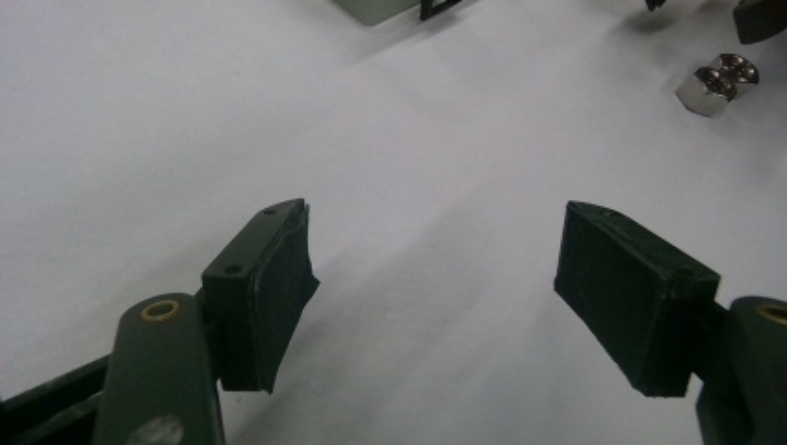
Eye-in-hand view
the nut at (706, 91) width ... 21 millimeters.
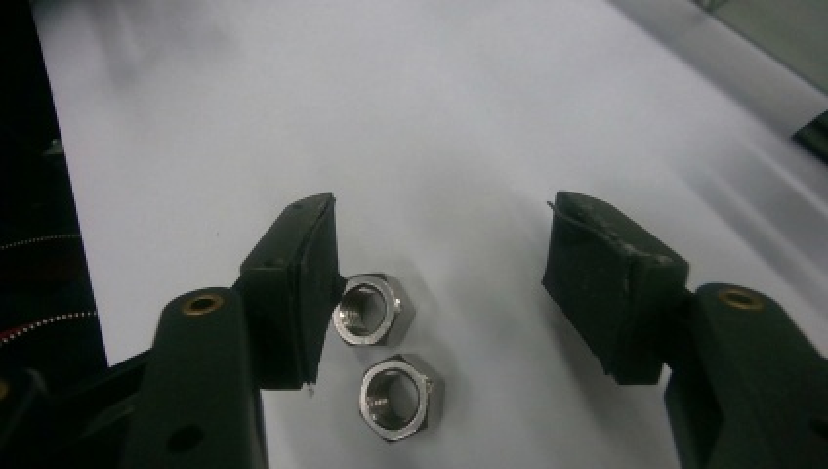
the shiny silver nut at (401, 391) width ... 23 millimeters.
